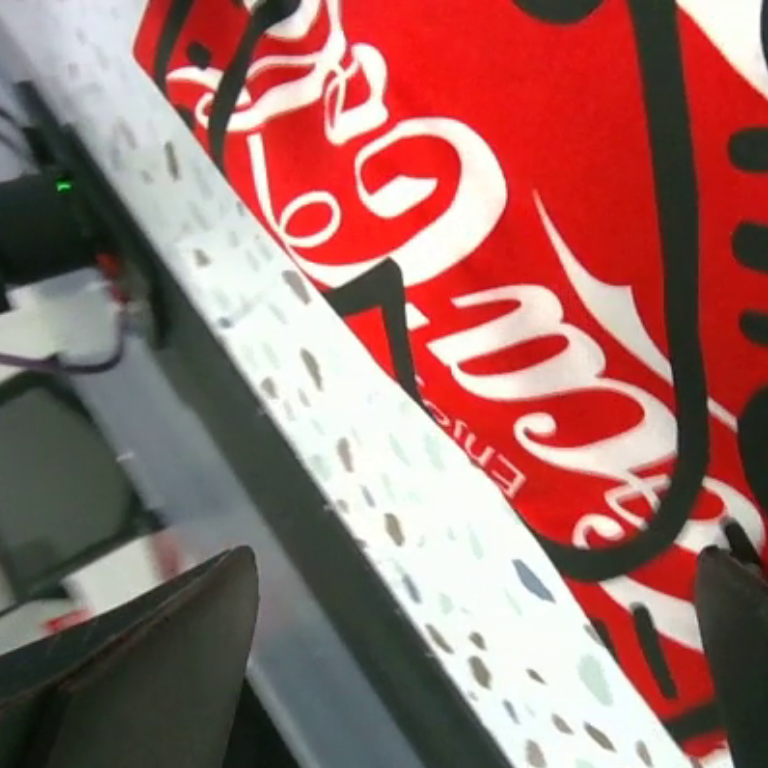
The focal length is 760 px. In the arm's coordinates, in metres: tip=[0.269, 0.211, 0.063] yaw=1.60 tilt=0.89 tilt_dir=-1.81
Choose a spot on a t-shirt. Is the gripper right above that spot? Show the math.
T-shirt: at (709, 265)
Spot straight below the gripper: (591, 496)
Offset right in the image ≈ 0.020 m
Offset up in the image ≈ 0.060 m
Image right, in the arm's axes = (cos(yaw), sin(yaw)) = (cos(1.60), sin(1.60)) = (-0.029, 1.000)
Image up, in the arm's axes = (-sin(yaw), cos(yaw)) = (-1.000, -0.029)
Move = offset right · image right + offset up · image up = 0.020 · (-0.029, 1.000) + 0.060 · (-1.000, -0.029) = (-0.061, 0.018) m
New position = tip + move = (0.269, 0.211) + (-0.061, 0.018) = (0.208, 0.229) m
Length of the move = √((-0.061)² + 0.018²) = 0.064 m
Lined up (within 0.02 m)? 0.064 ≥ 0.02, so no
